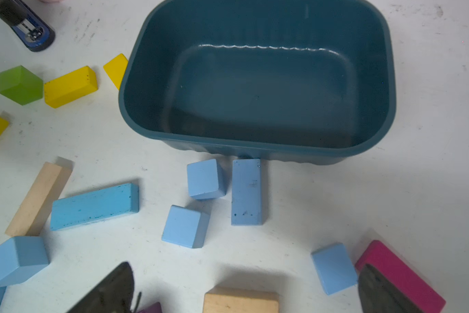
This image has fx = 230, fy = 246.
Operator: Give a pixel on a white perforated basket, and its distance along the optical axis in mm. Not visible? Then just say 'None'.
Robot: None
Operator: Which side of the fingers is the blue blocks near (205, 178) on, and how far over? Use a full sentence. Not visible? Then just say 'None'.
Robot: Measured sideways from the fingers, the position of the blue blocks near (205, 178) is 41 millimetres left.
